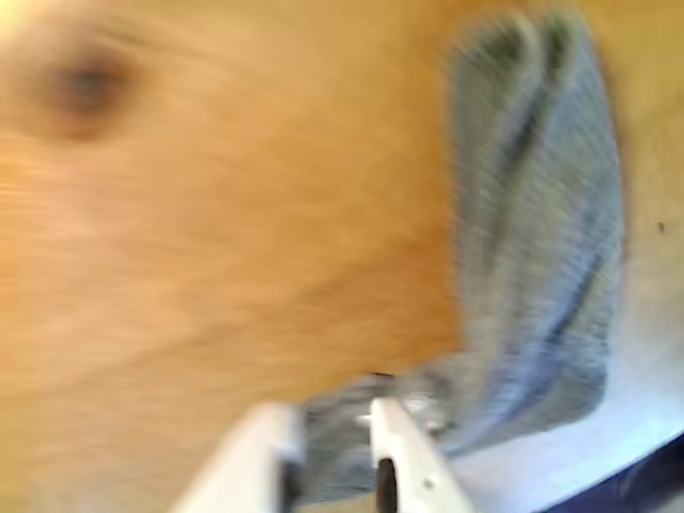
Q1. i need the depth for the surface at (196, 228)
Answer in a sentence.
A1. From the viewpoint of this photo, the surface at (196, 228) is 178 millimetres away.

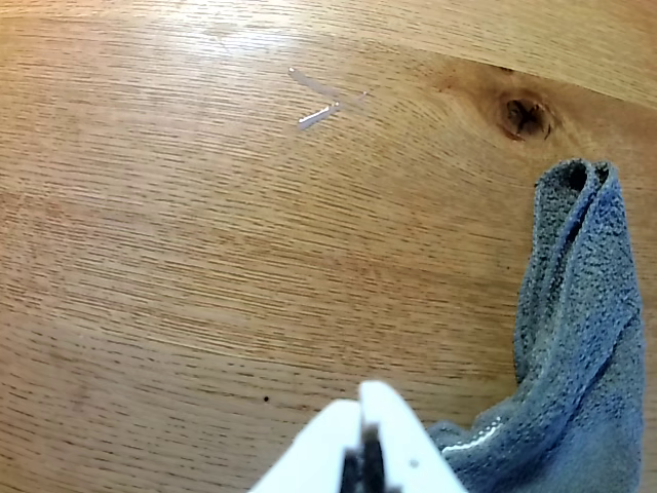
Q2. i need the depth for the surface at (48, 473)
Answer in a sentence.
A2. From the viewpoint of this photo, the surface at (48, 473) is 92 millimetres away.

